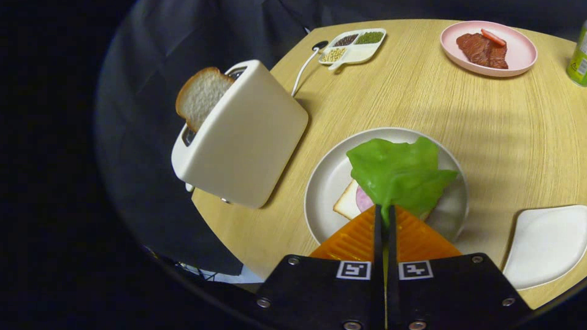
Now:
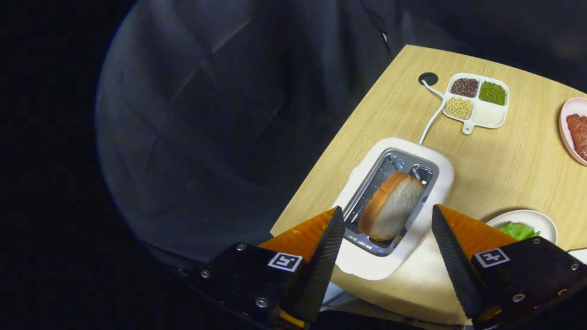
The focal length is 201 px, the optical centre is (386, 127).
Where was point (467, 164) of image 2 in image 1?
[333, 97]
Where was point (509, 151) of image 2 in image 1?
[379, 78]
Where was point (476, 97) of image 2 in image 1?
[352, 44]
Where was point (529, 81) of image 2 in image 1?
[416, 24]
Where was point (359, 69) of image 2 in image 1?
hidden
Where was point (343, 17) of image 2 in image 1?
[267, 18]
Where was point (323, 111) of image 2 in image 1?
hidden
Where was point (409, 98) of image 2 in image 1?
[300, 62]
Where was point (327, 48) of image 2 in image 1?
[255, 45]
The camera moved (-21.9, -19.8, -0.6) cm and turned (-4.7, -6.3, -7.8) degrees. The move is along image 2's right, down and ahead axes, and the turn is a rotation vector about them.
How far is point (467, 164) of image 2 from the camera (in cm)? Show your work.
In image 1: (333, 97)
Lens distortion: too large to triangulate
Depth by eye: about 38.8 cm
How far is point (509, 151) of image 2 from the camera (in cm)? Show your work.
In image 1: (379, 78)
Lens distortion: too large to triangulate
Depth by eye: about 37.3 cm
